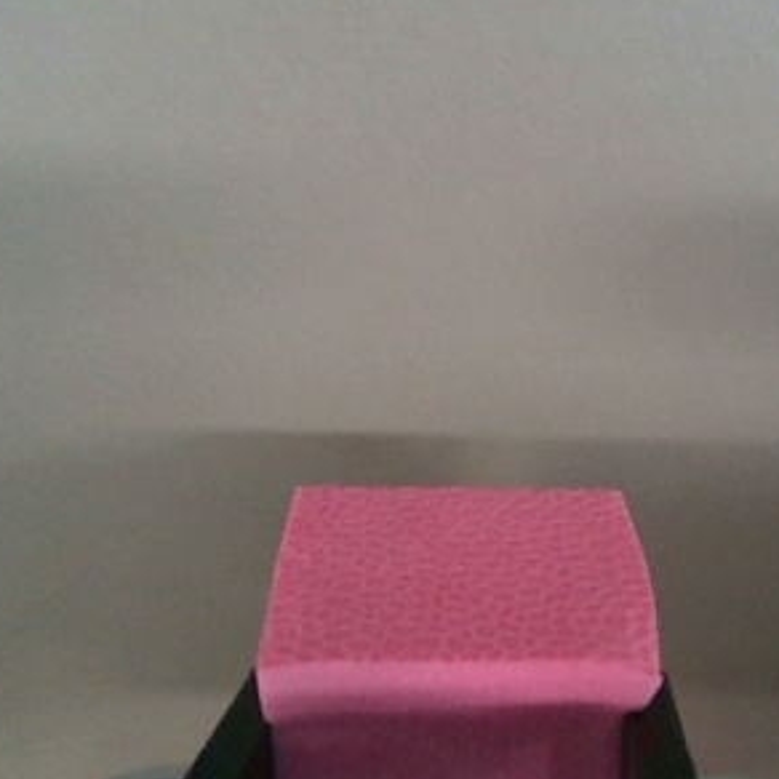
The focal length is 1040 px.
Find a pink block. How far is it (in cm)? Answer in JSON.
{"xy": [457, 646], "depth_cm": 14.5}
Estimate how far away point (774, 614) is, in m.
0.27
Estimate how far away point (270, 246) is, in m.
0.23
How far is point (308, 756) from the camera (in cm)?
14.3
